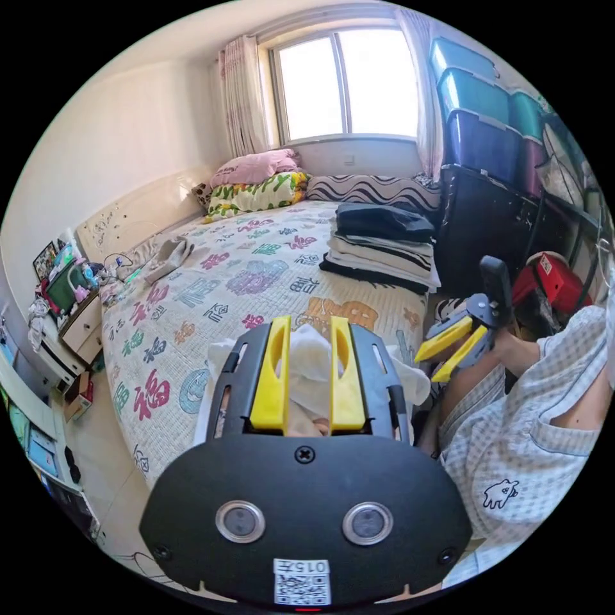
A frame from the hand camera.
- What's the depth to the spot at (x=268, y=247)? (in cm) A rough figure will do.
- 73 centimetres.
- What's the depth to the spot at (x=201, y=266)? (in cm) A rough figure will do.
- 70 centimetres.
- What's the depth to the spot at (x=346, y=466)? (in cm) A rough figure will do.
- 4 centimetres.
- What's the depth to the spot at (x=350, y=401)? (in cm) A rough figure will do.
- 7 centimetres.
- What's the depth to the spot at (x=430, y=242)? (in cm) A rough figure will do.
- 42 centimetres.
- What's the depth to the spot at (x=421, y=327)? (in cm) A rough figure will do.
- 41 centimetres.
